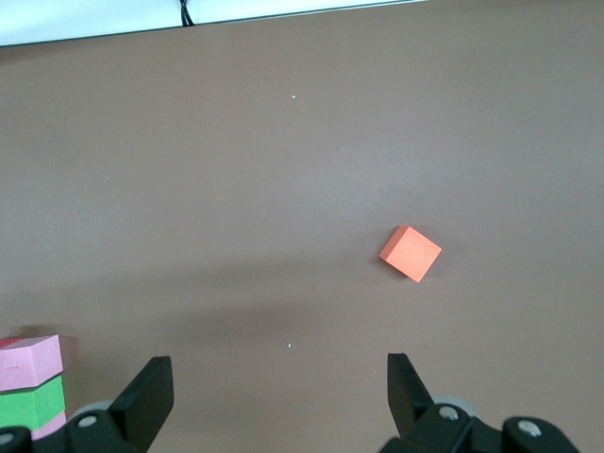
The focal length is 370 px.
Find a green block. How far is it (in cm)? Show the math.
Pixel: (30, 408)
Endpoints: (26, 389), (38, 428)
Size in the image = √((38 - 26)² + (428 - 389)²) = 41 px
True size ≈ 6.2 cm
Depth = focal length × true size / size in the image = 370 × 6.2 / 41 = 56.0 cm
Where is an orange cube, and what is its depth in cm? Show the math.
Pixel: (410, 250)
Endpoints: (390, 239), (429, 265)
Size in the image = √((429 - 390)² + (265 - 239)²) = 47 px
True size ≈ 6.9 cm
Depth = focal length × true size / size in the image = 370 × 6.9 / 47 = 54.3 cm
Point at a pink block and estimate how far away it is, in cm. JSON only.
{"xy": [30, 360], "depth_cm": 55.5}
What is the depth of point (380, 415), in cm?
60.2
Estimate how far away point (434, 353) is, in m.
0.597
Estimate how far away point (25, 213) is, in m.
0.611
